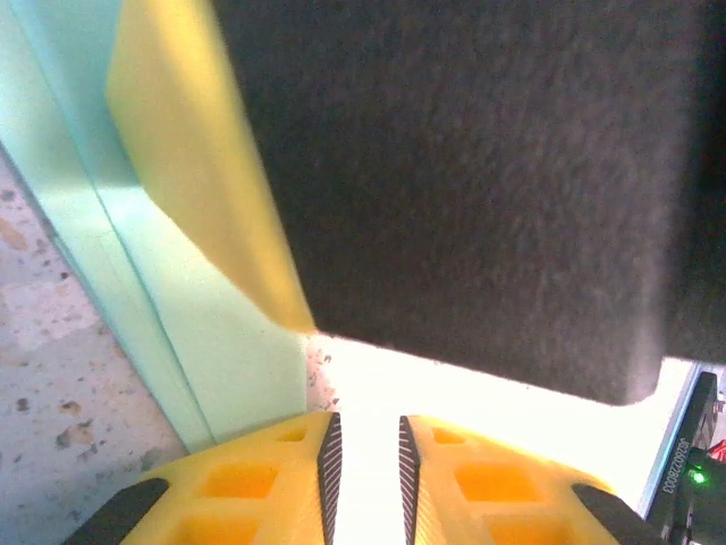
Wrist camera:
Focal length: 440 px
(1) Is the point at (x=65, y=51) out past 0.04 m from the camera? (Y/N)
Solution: Y
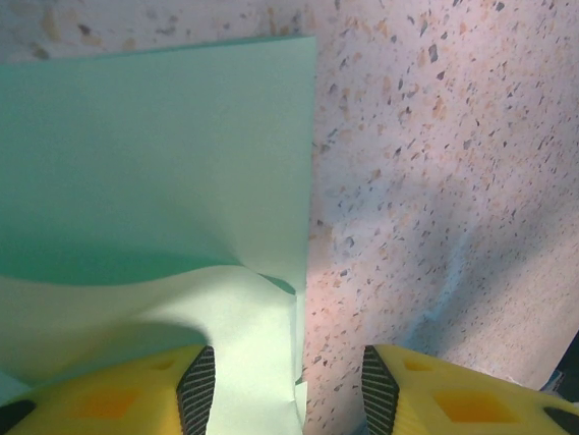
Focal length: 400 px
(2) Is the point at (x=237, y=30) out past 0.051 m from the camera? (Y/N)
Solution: Y
